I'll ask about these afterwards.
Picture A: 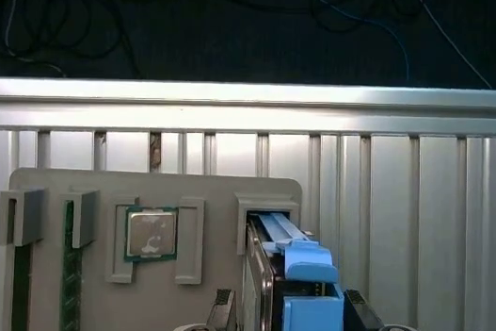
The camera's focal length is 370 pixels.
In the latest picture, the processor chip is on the left.
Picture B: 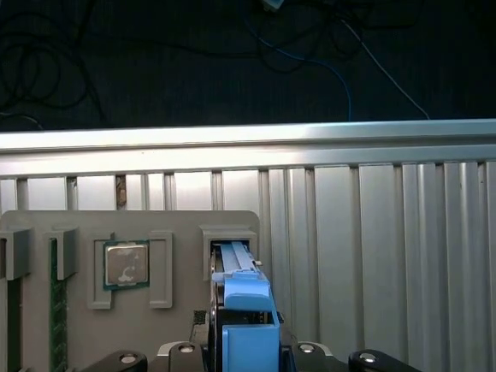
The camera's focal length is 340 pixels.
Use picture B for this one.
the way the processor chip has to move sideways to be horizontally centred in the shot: right.
